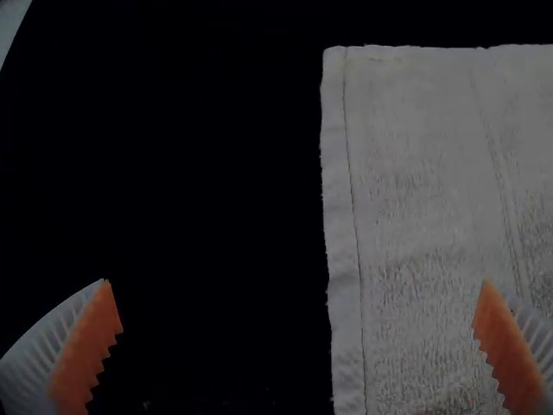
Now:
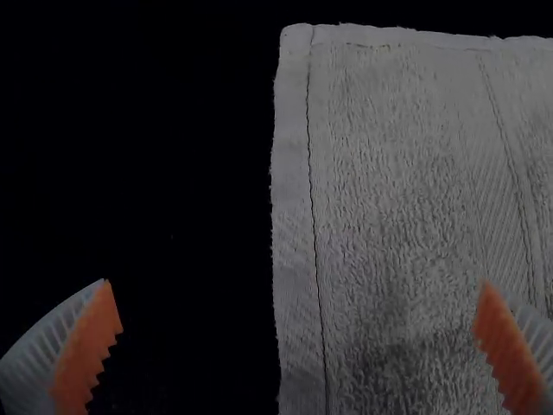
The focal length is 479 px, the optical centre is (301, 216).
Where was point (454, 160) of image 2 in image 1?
[449, 137]
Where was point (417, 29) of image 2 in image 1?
[421, 46]
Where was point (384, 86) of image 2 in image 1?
[397, 89]
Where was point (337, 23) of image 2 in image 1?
[363, 45]
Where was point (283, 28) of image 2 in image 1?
[324, 50]
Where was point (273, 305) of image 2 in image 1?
[325, 237]
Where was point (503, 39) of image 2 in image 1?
[486, 49]
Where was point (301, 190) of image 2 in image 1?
[342, 160]
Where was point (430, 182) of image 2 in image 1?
[431, 153]
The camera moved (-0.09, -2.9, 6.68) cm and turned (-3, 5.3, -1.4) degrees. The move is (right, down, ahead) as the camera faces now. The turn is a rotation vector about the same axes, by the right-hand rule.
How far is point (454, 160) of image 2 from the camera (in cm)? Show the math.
Same point in image 1: (449, 137)
Lens distortion: too large to triangulate
Depth by eye ≈ 15.6 cm
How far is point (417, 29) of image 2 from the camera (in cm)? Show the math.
Same point in image 1: (421, 46)
Lens distortion: too large to triangulate
Depth by eye ≈ 17.8 cm
